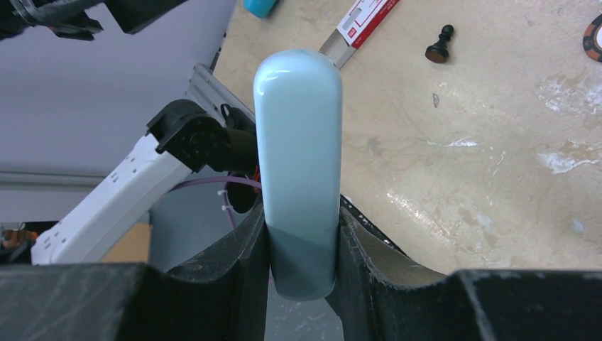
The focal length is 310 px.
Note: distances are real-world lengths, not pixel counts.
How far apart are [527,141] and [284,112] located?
0.236m

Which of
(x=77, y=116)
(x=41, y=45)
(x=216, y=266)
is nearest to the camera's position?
(x=216, y=266)

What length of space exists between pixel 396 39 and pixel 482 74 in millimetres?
101

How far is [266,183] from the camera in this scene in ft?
0.350

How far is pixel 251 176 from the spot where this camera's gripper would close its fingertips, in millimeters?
327

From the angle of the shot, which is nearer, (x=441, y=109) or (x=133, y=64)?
(x=441, y=109)

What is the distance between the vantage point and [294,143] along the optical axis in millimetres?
99

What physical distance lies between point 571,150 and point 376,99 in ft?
0.588

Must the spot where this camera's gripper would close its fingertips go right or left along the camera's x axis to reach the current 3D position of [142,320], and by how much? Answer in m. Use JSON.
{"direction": "left", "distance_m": 0.018}

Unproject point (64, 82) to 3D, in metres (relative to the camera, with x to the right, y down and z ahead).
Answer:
(-0.425, -0.162, 0.534)

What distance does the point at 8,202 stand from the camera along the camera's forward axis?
724mm

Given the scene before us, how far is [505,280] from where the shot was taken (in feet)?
0.106

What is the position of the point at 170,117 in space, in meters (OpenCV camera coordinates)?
(-0.167, -0.070, 0.378)

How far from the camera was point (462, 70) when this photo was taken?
0.919 ft

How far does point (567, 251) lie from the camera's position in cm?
22.2

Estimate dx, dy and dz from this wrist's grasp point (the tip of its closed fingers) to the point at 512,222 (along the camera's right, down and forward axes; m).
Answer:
(0.168, 0.013, 0.099)

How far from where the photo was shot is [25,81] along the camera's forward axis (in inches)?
19.82

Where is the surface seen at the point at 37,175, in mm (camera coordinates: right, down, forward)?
(-503, 2, 570)

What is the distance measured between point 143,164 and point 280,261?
11.99 inches

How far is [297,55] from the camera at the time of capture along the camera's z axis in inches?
3.58

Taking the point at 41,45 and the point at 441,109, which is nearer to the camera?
the point at 441,109

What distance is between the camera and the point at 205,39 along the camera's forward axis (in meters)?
0.626

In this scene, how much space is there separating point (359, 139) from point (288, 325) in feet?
0.849

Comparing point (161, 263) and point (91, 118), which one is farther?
point (161, 263)

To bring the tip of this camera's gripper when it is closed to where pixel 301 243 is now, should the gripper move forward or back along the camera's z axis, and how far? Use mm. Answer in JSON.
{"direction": "back", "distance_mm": 31}

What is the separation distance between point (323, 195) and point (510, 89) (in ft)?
0.757

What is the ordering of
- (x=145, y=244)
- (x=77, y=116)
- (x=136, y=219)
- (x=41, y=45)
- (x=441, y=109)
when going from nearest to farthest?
(x=441, y=109)
(x=136, y=219)
(x=41, y=45)
(x=77, y=116)
(x=145, y=244)
